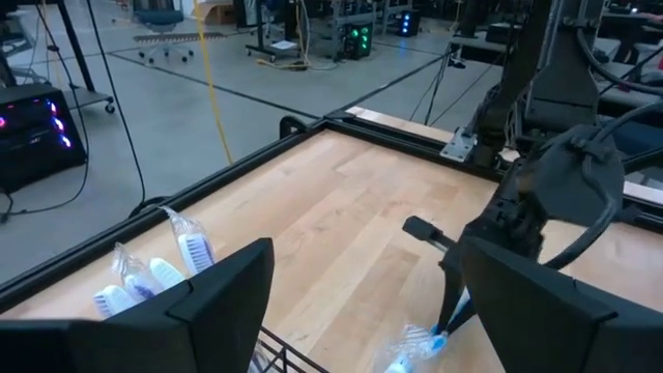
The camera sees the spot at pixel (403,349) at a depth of 13.9 inches.
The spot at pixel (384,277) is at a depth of 17.2 inches.
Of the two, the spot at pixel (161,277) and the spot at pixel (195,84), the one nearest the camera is the spot at pixel (161,277).
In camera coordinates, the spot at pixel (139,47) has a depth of 186.2 inches.
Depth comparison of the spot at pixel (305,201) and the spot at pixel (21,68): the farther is the spot at pixel (21,68).
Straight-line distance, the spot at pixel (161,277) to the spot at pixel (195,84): 157.7 inches.
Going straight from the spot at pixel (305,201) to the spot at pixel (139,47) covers 211.8 inches.
